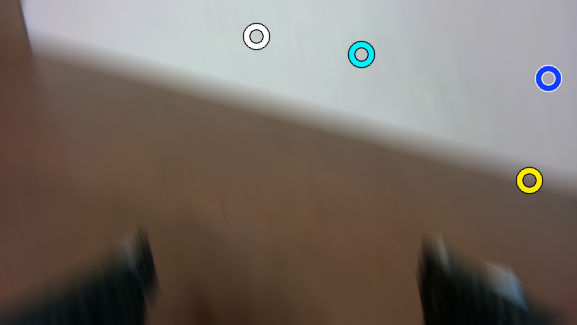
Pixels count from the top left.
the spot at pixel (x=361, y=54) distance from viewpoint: 0.545 metres
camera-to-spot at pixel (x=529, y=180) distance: 0.618 metres
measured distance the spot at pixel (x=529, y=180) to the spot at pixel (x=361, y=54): 0.453 metres
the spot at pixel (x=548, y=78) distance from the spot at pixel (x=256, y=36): 0.553 metres
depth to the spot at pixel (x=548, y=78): 0.544 metres
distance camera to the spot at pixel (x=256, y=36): 0.543 metres
